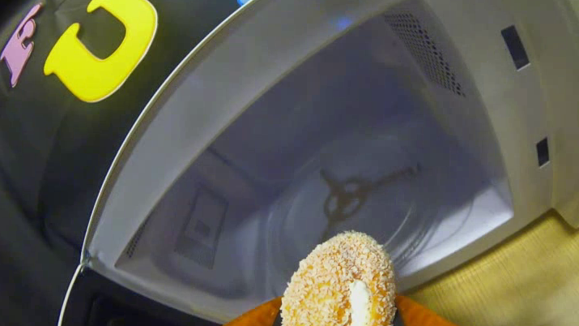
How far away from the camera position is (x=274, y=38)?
0.08m

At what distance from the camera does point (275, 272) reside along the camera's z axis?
0.870 feet

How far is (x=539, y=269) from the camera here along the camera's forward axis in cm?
11.3

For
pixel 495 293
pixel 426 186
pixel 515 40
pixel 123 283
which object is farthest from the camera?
pixel 426 186

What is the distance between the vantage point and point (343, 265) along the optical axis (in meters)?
0.11

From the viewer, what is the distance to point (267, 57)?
85 mm

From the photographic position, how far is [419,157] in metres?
0.24

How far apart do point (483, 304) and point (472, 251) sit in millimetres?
54

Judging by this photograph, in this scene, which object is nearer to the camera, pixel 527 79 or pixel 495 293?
pixel 527 79

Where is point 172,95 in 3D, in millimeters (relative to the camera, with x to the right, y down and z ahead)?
(-46, -31, 92)

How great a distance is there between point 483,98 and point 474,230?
121 millimetres

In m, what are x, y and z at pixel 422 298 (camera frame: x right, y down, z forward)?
(0.113, 0.134, 0.177)

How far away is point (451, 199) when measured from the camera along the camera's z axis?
185 mm

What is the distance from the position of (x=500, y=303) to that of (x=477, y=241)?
0.07 metres

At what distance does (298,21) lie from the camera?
7.7 centimetres

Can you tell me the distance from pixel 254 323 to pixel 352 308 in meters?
0.05

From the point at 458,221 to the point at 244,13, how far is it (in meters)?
0.21

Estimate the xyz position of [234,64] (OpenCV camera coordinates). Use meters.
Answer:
(-0.021, -0.040, 0.086)

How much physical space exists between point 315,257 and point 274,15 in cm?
12.1

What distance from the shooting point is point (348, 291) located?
101 mm

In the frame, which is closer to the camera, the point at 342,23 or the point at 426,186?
the point at 342,23

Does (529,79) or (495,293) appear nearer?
(529,79)

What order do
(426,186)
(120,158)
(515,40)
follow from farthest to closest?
1. (426,186)
2. (120,158)
3. (515,40)
